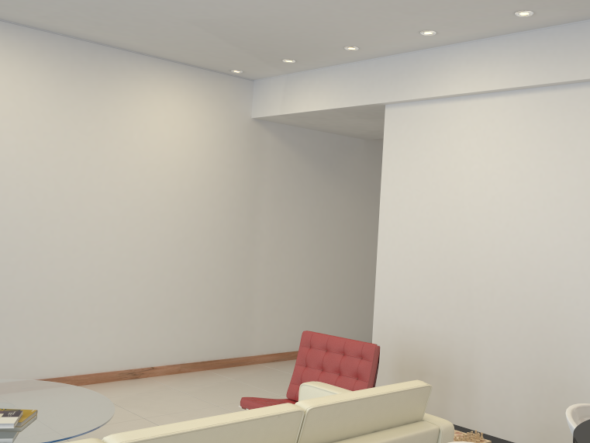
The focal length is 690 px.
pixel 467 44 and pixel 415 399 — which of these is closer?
pixel 415 399

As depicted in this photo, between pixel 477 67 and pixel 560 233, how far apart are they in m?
1.51

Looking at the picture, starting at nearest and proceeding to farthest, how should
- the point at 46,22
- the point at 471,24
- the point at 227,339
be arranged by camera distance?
the point at 471,24 → the point at 46,22 → the point at 227,339

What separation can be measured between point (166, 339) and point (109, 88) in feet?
8.41

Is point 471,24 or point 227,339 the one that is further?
point 227,339

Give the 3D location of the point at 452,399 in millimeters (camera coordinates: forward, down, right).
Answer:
(5612, 1454, 1286)

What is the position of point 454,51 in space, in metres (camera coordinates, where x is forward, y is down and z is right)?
(5.63, -1.42, 1.34)

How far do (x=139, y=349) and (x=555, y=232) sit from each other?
4133 millimetres

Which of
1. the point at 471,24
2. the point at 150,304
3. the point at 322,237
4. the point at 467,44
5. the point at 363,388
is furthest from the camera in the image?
the point at 322,237

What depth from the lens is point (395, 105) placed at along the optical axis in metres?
6.21

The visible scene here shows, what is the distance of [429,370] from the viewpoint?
5.80m

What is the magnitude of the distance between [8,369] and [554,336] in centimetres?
453

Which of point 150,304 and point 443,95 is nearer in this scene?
point 443,95

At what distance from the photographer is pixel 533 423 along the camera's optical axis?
506 centimetres

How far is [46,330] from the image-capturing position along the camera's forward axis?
6317mm

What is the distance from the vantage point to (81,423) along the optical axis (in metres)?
4.04

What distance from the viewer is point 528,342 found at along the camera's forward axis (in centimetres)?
512

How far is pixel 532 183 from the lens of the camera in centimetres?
514

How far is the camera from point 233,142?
7565 mm

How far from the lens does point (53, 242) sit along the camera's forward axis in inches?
249

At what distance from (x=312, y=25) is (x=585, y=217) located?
255cm

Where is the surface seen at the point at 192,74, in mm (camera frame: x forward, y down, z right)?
(7187, -1535, -1068)

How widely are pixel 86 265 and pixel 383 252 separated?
2.76 metres
